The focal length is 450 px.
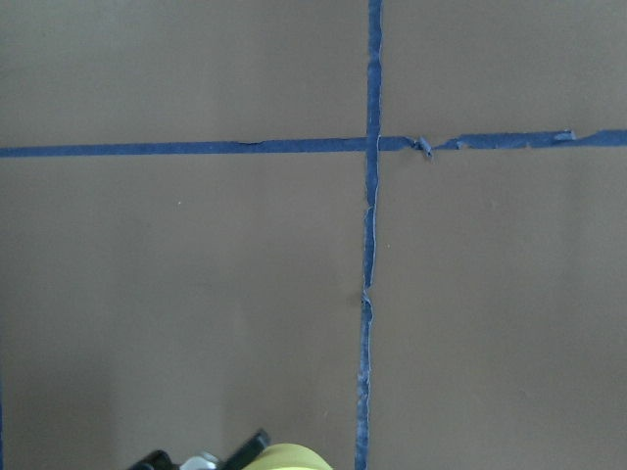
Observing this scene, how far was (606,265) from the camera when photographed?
27.7cm

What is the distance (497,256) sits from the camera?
0.30 meters

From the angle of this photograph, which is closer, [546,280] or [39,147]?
[546,280]

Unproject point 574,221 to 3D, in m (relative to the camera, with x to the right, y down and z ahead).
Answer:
(0.162, -0.007, 0.282)

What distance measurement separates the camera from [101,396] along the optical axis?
16.79 inches

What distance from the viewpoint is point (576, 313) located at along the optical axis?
28.5 centimetres

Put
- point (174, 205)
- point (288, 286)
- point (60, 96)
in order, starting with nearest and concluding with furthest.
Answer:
point (288, 286) < point (174, 205) < point (60, 96)

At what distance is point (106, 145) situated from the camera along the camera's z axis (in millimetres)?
408

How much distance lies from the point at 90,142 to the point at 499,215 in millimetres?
354

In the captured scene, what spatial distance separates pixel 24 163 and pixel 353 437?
15.68 inches

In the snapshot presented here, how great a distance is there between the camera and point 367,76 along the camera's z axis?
322 mm

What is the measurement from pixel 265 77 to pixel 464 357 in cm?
25.2

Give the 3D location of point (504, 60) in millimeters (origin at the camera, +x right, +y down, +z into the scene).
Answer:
(121, -111, 290)

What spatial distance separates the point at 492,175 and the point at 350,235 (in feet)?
0.34

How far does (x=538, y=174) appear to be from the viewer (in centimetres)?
28.7

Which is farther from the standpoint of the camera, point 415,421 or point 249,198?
point 249,198

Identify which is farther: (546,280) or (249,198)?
(249,198)

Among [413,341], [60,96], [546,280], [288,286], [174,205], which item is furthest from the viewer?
[60,96]

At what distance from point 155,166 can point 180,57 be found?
0.09 m

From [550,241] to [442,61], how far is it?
0.451ft

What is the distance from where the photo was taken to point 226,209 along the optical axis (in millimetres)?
368

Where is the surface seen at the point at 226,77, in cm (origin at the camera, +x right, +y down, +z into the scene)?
(-7.0, -12.4, 36.1)

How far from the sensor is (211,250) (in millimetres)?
376
